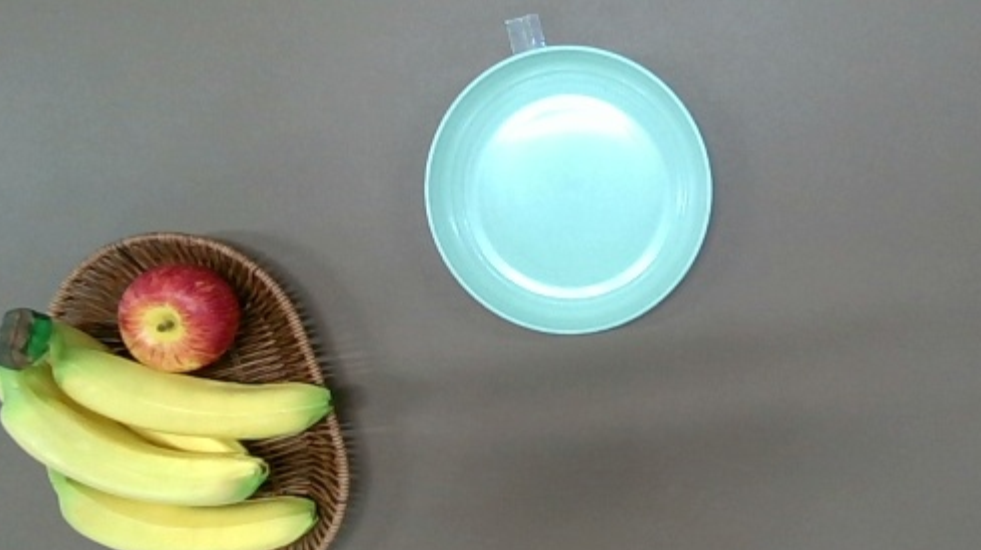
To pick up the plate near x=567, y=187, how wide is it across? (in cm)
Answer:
19.8 cm
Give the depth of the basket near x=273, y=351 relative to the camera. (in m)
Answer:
0.575 m
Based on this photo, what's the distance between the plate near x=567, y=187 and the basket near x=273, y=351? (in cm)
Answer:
25.0 cm
